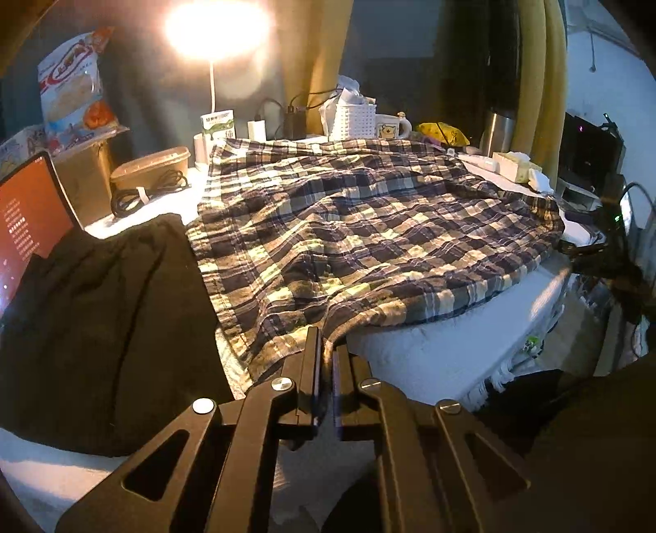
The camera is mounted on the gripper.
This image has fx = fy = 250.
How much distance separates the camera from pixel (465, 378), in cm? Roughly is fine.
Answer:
Close to 14 centimetres.
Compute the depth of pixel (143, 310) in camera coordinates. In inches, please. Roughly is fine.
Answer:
Estimated at 6 inches.
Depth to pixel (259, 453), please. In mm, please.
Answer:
It's about 48 millimetres away.
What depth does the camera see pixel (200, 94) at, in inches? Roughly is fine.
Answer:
It's roughly 15 inches from the lens.
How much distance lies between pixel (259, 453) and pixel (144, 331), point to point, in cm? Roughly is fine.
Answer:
Close to 15 centimetres.
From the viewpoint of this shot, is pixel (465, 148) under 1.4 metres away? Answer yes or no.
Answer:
yes
